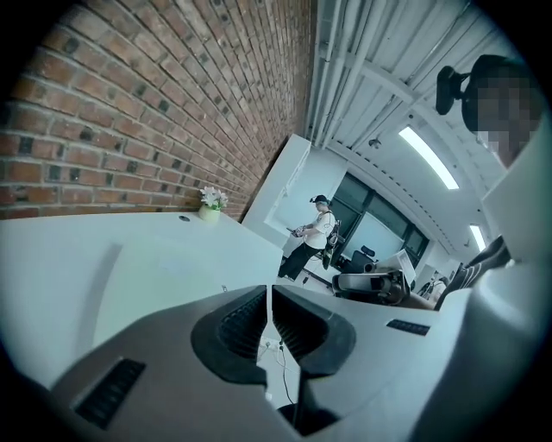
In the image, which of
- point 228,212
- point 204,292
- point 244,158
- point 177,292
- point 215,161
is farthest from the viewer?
point 228,212

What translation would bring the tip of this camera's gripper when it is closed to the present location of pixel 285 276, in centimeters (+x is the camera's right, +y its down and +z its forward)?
(19.6, 90.4, 201.9)

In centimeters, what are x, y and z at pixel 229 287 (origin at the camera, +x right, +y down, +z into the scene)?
(-13.4, 20.8, 36.7)

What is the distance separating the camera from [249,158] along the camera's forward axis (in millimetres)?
1044

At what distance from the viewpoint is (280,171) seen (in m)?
1.491

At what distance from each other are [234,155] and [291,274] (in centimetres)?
187.8

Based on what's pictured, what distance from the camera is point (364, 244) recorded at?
8.920ft

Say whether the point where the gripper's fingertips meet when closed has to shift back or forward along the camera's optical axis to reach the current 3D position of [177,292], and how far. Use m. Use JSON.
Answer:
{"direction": "forward", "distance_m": 0.141}

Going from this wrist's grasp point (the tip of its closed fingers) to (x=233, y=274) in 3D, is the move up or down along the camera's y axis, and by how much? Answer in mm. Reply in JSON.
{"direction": "down", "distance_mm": 139}

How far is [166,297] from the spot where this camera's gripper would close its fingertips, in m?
0.299

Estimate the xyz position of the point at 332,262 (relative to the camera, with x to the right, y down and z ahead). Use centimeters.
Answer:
(140.3, 99.0, 284.2)

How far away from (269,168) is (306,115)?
113.1cm

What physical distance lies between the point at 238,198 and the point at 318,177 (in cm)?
197.5

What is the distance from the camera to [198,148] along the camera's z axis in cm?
54.0

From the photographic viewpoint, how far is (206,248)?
49.0 cm

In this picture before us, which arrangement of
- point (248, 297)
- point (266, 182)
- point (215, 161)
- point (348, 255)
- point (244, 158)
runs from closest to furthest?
point (248, 297)
point (215, 161)
point (244, 158)
point (266, 182)
point (348, 255)

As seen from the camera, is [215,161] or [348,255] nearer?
[215,161]

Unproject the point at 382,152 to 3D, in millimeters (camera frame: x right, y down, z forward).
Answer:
(2062, -1300, 1851)

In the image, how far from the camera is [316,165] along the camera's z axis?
8.463 feet

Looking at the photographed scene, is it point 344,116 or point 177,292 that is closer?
point 177,292

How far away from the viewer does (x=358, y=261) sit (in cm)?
244.3

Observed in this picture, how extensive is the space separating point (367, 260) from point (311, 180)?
6.957 feet

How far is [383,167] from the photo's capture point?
219.6 cm

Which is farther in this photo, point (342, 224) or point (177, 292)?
point (342, 224)

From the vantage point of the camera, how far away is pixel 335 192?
2.830 meters

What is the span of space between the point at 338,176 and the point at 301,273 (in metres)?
2.257

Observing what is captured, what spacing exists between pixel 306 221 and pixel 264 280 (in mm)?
2291
